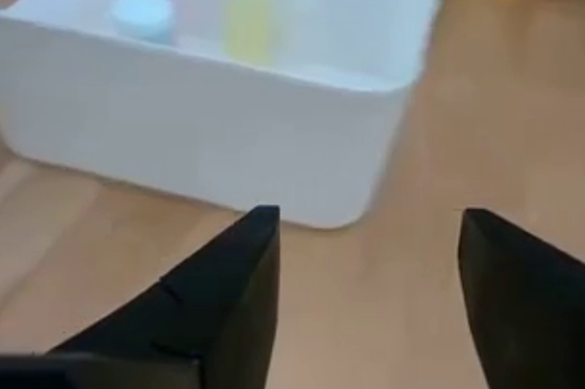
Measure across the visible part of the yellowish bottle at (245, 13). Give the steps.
Physical size ≈ 2.5 cm
Edge pixels: (225, 13), (273, 13)
Apparent size = 273 - 225 = 48 px
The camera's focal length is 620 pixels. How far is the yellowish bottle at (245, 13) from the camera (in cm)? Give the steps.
Depth = focal length · physical size / apparent size = 620 · 2.5 / 48 = 32.3 cm
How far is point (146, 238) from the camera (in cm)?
25.6
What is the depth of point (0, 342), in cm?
21.4
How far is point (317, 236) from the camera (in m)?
0.267
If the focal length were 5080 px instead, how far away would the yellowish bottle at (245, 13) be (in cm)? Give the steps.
Depth = focal length · physical size / apparent size = 5080 · 2.5 / 48 = 264.6 cm
